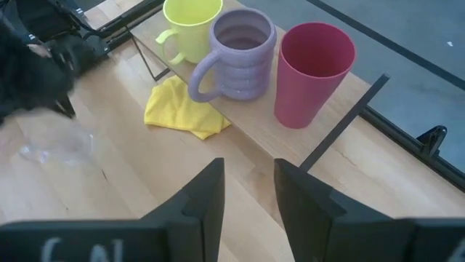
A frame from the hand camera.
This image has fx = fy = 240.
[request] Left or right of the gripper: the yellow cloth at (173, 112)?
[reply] Left.
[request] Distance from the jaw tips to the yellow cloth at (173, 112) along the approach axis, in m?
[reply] Around 0.407 m.
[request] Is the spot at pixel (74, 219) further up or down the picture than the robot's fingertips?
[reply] Down.
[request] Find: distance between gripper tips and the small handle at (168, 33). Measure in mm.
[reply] Around 295 mm.
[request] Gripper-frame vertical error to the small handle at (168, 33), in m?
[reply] 0.068 m up.
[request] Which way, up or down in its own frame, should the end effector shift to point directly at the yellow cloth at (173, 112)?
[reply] Down.
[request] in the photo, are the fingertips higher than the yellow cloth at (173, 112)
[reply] No.
